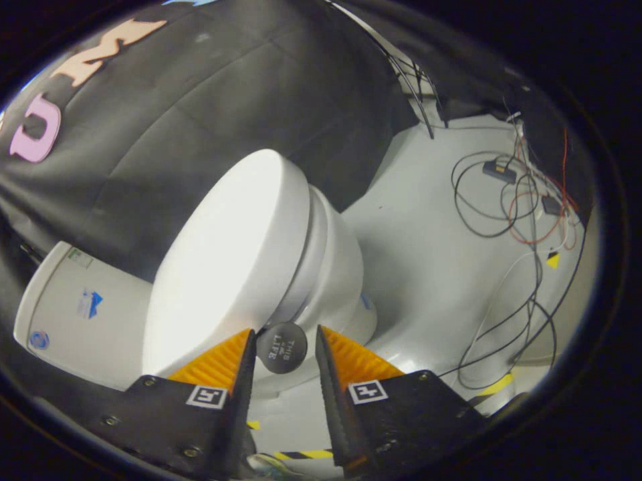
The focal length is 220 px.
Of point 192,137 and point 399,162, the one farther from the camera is point 399,162.
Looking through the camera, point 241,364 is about 8.6 centimetres away.
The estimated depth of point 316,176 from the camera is 68.9 centimetres.
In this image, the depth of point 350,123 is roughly 60.8 centimetres.
